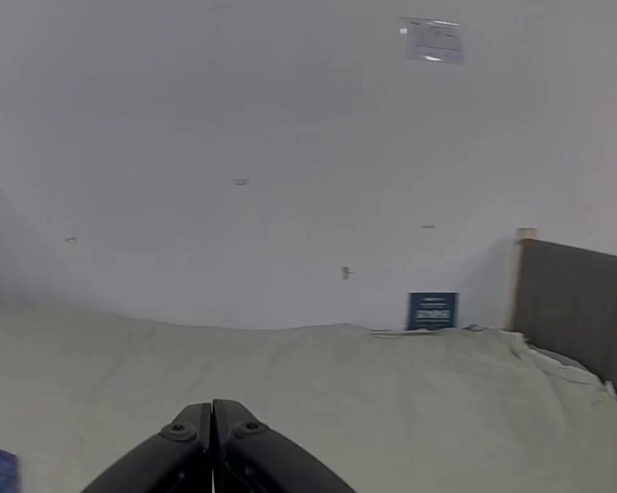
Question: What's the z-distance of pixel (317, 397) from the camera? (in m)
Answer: Approximately 0.712 meters.

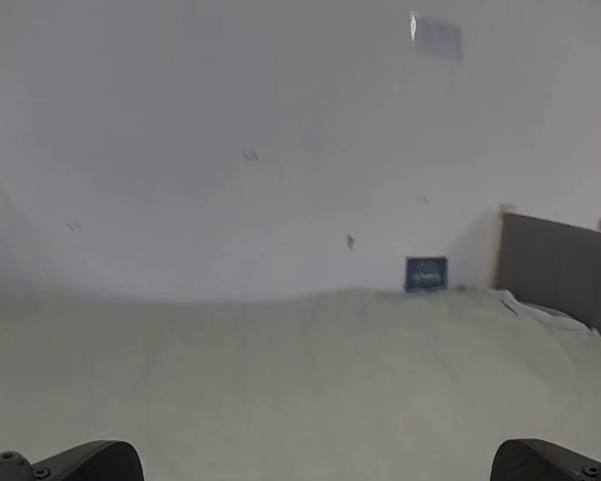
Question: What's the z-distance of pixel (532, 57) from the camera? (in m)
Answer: Approximately 1.131 meters.

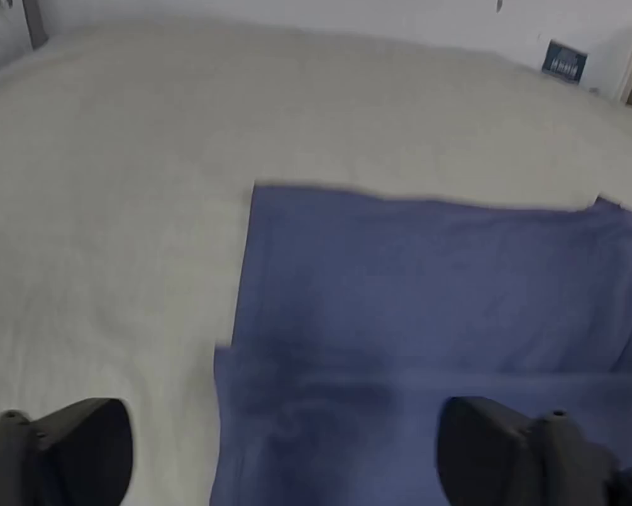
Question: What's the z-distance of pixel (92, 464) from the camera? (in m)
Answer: Approximately 0.065 meters.

